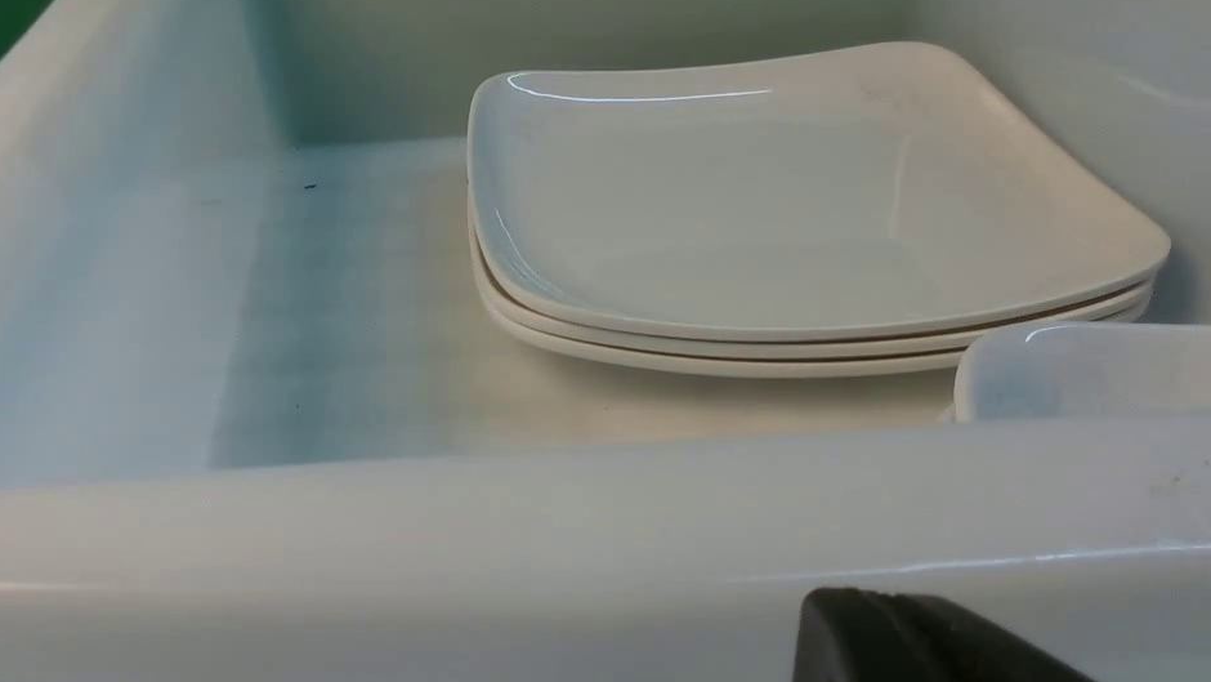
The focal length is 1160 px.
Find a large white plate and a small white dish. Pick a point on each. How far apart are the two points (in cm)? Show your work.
Large white plate: at (805, 199), depth ≈ 47.4 cm
Small white dish: at (1075, 369), depth ≈ 31.1 cm
Gap in the image plane ≈ 7.2 cm
Depth gap = 47.4 − 31.1 = 16.3 cm
Total distance = √(gap in the image plane² + depth gap²) = √(7.2² + 16.3²) = 17.8 cm
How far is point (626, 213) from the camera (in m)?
0.469
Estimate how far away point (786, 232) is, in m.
0.454
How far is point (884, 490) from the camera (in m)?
0.146
